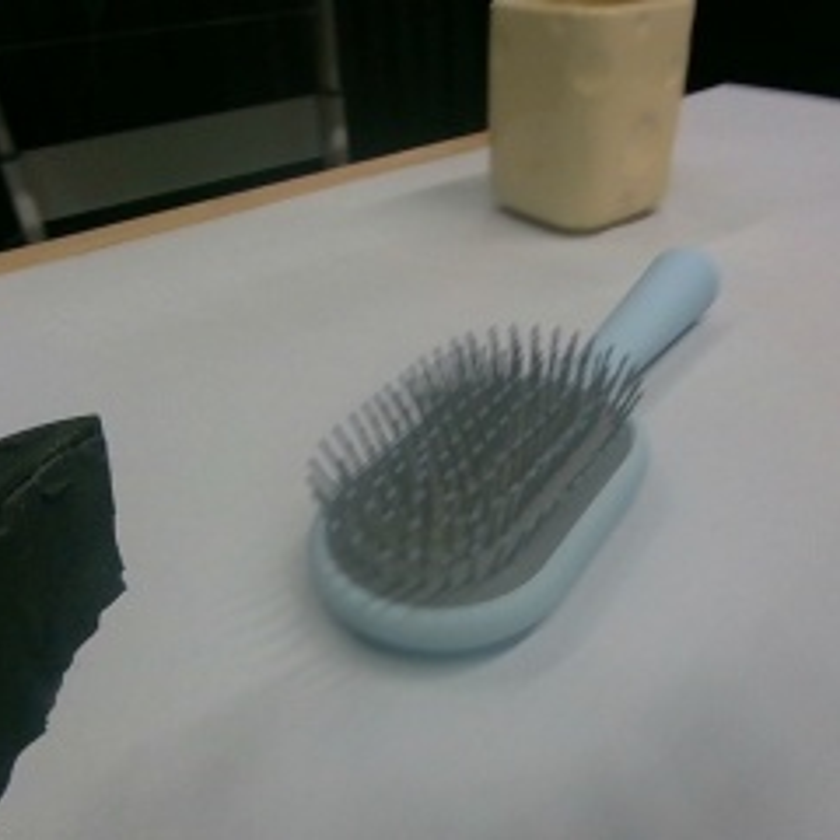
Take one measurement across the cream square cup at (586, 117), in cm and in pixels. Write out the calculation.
Actual span ≈ 10.0 cm
Opposite edges: (488, 117), (677, 117)
Apparent span = 677 - 488 = 189 px
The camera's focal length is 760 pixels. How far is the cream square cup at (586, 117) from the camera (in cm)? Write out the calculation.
Depth = focal length × actual span / apparent span = 760 × 10.0 / 189 = 40.2 cm
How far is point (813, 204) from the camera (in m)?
0.443
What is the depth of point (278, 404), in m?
0.293
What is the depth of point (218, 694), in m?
0.185
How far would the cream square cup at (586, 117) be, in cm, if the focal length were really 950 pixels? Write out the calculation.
Depth = focal length × actual span / apparent span = 950 × 10.0 / 189 = 50.3 cm
